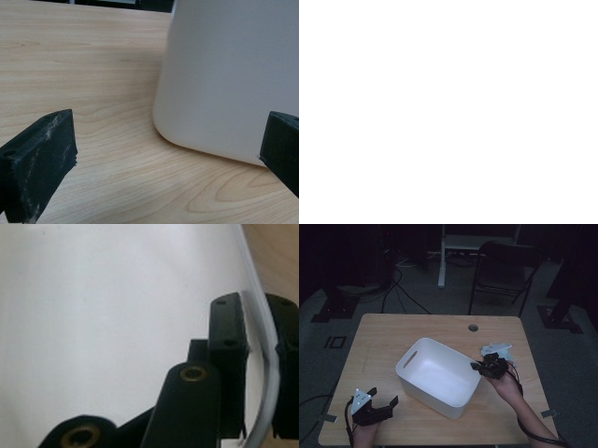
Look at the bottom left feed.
I need to know if the surface at column 180, row 400 is closer than 4 inches to the camera. (Y/N)
Y

For this image, determine the depth of the surface at column 180, row 247. In inches, please.
10.0 inches

Compute the depth of the surface at column 43, row 370 in camera coordinates. In inches, please.
10.1 inches

I'm trying to tell which is farther from the camera, the surface at column 196, row 229 or the surface at column 217, row 409.
the surface at column 196, row 229

Looking at this photo, what's the depth of the surface at column 9, row 401? In inches, please.
10.0 inches

